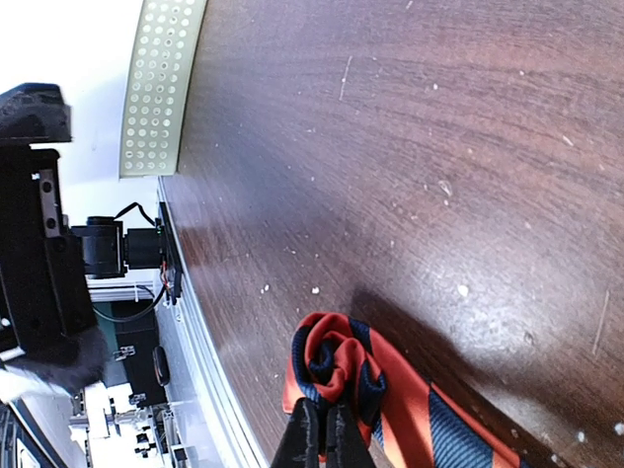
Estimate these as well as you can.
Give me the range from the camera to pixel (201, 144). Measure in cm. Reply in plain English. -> Its depth is about 31.1 centimetres.
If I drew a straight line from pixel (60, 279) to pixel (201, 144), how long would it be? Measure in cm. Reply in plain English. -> Looks like 21.0 centimetres.
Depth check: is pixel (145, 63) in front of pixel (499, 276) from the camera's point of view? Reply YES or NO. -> NO
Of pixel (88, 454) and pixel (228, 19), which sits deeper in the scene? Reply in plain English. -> The farther one is pixel (88, 454).
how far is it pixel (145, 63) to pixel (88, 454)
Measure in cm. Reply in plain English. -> approx 378.6 centimetres
